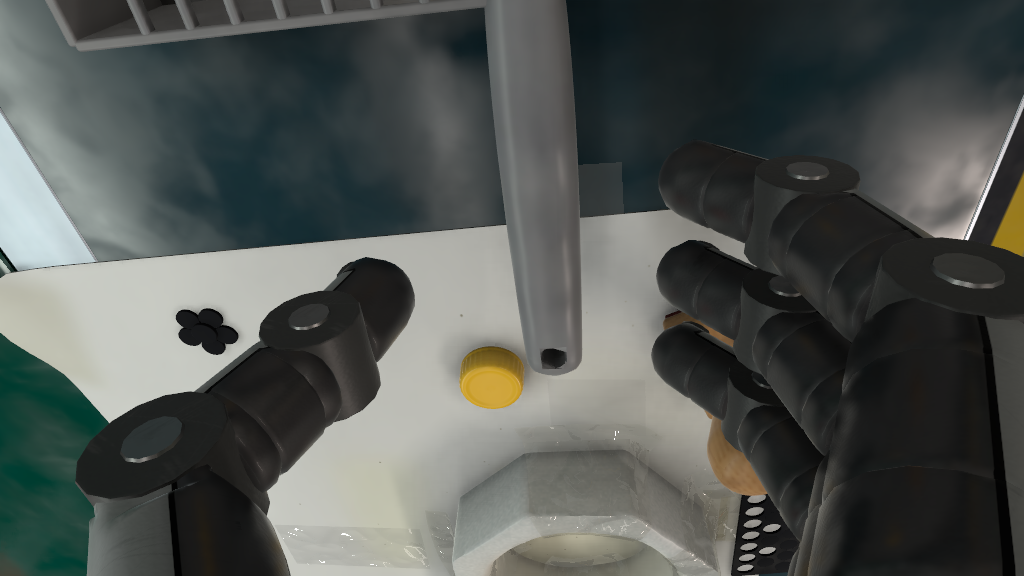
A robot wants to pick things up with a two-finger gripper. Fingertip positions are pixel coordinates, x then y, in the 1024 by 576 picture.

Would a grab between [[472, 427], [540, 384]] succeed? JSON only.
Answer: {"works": false, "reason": "slips"}

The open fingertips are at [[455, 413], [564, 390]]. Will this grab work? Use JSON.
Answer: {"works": false, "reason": "slips"}

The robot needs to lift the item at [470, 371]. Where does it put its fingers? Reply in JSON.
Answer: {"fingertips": [[439, 367], [545, 375]]}

